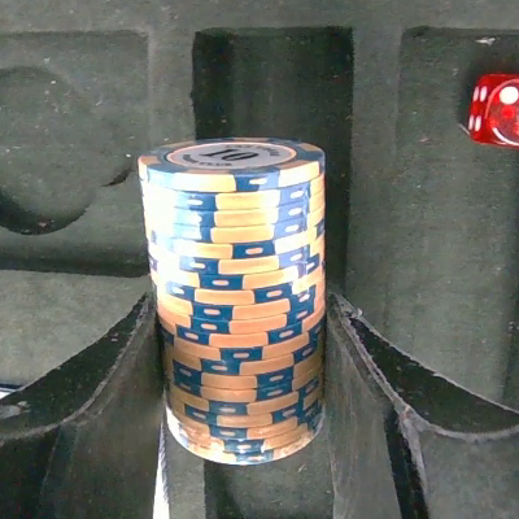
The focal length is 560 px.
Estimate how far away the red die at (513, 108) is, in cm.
14.0
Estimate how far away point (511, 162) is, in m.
0.158
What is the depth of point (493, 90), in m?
0.140
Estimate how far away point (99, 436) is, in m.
0.079
